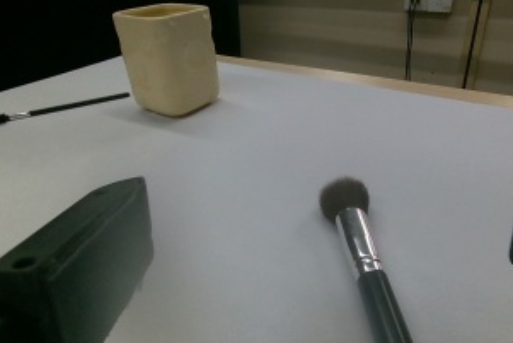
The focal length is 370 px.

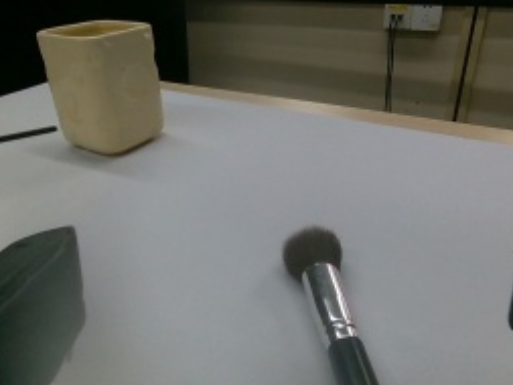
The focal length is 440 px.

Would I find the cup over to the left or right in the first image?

left

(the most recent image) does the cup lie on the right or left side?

left

